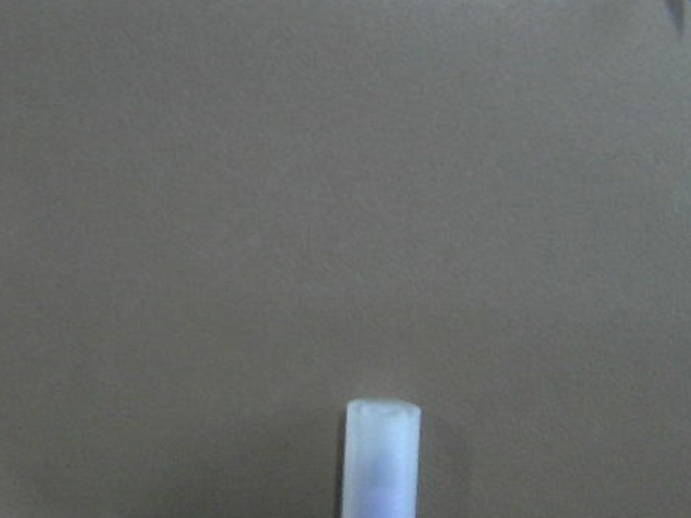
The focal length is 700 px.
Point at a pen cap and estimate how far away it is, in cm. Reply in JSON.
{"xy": [383, 478], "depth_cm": 14.6}
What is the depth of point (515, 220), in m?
0.16
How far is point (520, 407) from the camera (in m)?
0.16
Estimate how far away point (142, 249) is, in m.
0.16
